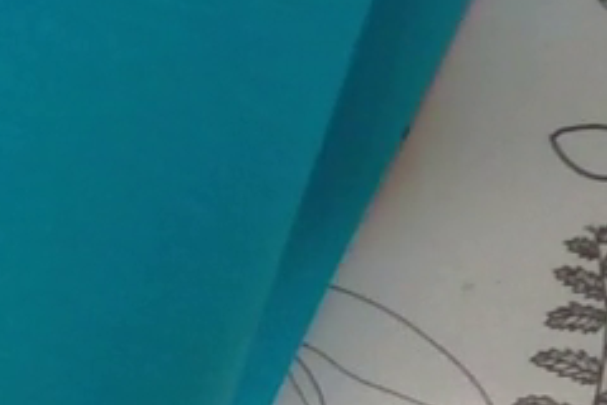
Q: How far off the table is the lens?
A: 0.080 m
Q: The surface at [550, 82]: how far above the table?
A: 0.000 m
